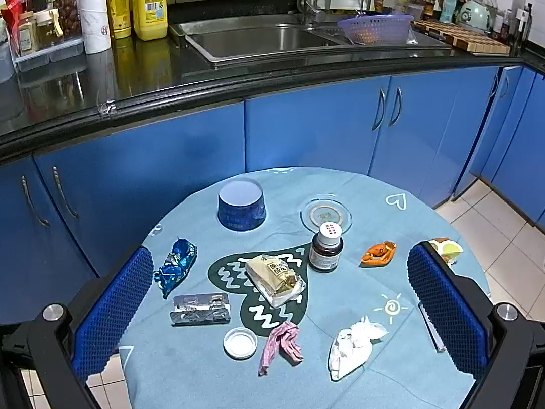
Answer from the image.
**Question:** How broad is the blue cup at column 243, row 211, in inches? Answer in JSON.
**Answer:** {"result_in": 2.8}

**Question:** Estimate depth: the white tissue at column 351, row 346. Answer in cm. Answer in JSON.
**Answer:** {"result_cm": 31.1}

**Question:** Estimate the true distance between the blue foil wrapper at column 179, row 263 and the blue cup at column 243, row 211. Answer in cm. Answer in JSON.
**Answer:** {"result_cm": 12.4}

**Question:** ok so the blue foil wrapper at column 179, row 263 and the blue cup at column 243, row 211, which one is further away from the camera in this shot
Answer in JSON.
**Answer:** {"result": "blue cup"}

